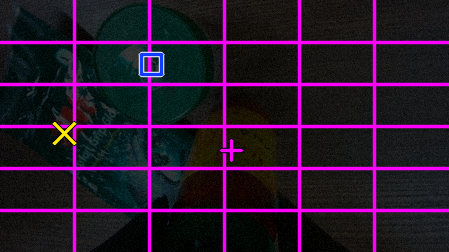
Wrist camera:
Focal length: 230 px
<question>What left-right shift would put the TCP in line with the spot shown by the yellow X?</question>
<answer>16 cm to the left.</answer>
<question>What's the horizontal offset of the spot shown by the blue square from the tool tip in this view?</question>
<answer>4 cm to the left.</answer>
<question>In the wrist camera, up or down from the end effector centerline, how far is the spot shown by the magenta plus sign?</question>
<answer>2 cm up.</answer>
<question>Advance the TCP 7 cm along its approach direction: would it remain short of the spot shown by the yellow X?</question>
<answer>Yes.</answer>
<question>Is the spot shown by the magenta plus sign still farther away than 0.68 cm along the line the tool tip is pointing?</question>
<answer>Yes.</answer>
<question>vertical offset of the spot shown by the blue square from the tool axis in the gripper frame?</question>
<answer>5 cm up.</answer>
